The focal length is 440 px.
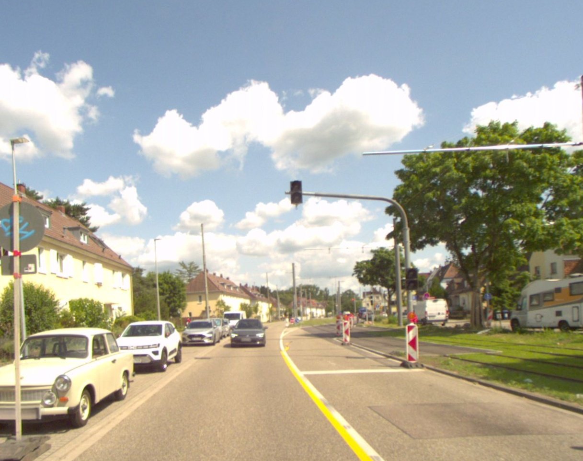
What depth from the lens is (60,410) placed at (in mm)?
5117

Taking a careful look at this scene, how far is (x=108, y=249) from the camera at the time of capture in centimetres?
3609

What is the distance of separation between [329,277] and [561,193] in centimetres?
4347

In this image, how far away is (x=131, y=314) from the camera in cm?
3616

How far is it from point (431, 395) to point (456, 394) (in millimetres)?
511

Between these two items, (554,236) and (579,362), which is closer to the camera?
(579,362)

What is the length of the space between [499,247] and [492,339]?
12.6 meters

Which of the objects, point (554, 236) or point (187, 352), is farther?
point (554, 236)

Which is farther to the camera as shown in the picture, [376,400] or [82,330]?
[82,330]

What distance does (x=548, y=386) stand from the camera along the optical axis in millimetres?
9638

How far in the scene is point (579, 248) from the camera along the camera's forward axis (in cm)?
2750

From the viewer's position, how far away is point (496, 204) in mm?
27328

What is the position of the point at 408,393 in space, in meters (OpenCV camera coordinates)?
(2.38, 3.37, 8.86)

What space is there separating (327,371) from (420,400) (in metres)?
4.76

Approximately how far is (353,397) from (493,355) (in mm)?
9398

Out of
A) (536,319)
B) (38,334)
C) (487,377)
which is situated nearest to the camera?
(487,377)

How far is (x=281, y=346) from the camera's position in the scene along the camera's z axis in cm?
2363

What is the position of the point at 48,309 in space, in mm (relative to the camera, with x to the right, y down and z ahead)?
(-11321, 3546, 18702)

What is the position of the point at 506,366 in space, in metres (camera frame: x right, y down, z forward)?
(6.21, 4.04, 13.13)

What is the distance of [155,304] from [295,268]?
3109cm

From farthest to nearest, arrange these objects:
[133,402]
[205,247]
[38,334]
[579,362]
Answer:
1. [205,247]
2. [38,334]
3. [579,362]
4. [133,402]

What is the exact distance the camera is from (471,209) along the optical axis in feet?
101

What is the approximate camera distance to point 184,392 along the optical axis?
30.1 feet
